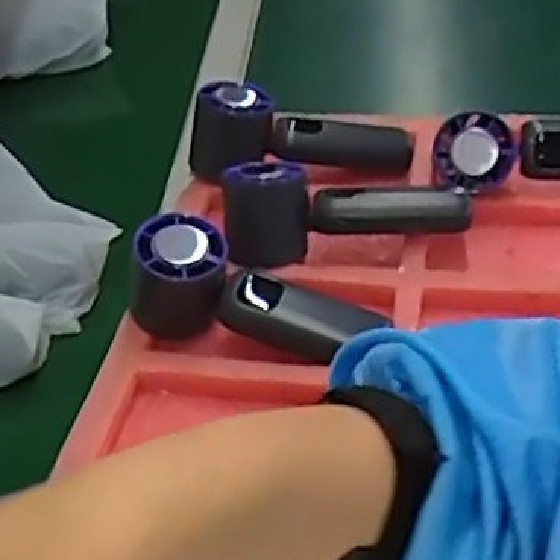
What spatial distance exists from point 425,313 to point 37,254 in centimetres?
24.7

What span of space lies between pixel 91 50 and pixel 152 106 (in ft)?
0.380

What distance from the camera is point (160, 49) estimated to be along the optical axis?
3.131 ft

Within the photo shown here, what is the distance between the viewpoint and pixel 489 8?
0.843 metres

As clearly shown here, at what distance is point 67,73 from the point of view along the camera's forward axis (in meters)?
0.835

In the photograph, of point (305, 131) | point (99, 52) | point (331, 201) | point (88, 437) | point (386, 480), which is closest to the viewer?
point (386, 480)

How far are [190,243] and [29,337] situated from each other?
115 millimetres

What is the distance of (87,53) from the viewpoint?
0.828 meters

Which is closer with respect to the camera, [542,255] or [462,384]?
[462,384]

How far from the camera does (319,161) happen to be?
0.628 m

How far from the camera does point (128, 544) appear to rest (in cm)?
26.5

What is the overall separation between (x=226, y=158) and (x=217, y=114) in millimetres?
34

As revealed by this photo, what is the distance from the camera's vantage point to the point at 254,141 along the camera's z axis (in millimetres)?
621

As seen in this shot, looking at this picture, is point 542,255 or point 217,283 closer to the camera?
point 217,283

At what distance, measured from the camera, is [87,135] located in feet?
2.859

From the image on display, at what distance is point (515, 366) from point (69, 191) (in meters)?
0.571

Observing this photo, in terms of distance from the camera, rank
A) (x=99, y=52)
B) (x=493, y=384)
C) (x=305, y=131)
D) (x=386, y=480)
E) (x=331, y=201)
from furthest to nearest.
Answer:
1. (x=99, y=52)
2. (x=305, y=131)
3. (x=331, y=201)
4. (x=493, y=384)
5. (x=386, y=480)

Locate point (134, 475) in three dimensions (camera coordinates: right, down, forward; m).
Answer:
(-0.044, 0.059, 0.276)

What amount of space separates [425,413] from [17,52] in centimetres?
59.8

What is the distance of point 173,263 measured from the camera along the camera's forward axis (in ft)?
1.652

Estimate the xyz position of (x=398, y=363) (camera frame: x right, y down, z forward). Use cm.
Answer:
(4.8, 3.4, 36.7)

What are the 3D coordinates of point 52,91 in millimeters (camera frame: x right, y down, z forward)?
(-213, -176, 844)

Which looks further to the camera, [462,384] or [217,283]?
[217,283]
